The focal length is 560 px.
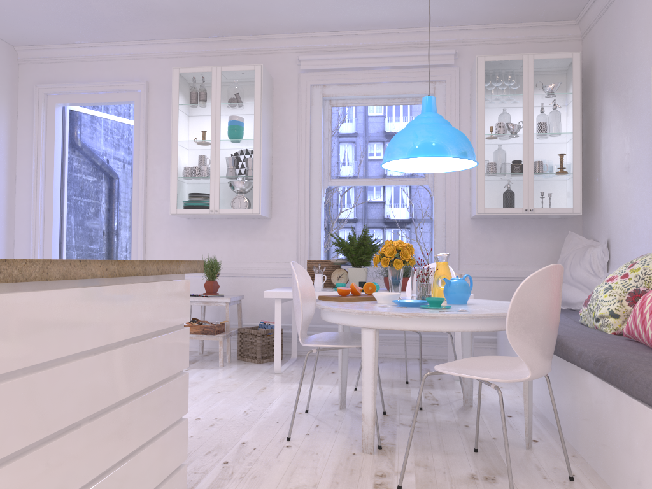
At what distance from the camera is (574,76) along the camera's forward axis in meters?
4.52

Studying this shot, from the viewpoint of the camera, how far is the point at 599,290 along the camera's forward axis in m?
3.10

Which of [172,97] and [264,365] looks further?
[172,97]

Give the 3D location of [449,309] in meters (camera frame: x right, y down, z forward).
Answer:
(0.57, 0.30, 2.60)

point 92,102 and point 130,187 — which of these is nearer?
point 92,102

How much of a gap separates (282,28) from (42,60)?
2464 millimetres

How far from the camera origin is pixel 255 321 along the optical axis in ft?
17.1

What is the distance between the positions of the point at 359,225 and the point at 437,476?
20.9 ft

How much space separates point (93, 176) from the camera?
6082 mm

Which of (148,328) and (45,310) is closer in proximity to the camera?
(45,310)

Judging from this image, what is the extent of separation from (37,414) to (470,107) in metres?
4.54

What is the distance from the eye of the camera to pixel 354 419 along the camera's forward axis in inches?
119

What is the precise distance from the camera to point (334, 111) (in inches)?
210

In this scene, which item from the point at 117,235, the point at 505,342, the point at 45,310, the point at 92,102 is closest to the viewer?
the point at 45,310

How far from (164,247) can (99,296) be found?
13.5 feet

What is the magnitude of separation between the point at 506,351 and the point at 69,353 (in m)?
3.66

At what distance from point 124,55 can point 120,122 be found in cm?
108

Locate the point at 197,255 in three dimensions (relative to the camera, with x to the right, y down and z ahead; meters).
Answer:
(-1.21, 0.10, 5.32)

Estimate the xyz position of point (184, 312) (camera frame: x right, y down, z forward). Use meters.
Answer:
(-0.48, 0.23, 1.90)

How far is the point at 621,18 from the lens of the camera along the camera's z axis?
401cm

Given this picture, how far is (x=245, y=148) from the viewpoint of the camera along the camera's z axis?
4877mm

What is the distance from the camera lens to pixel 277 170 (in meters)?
5.24

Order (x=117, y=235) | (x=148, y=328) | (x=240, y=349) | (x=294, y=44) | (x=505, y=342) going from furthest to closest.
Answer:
(x=117, y=235)
(x=294, y=44)
(x=240, y=349)
(x=505, y=342)
(x=148, y=328)
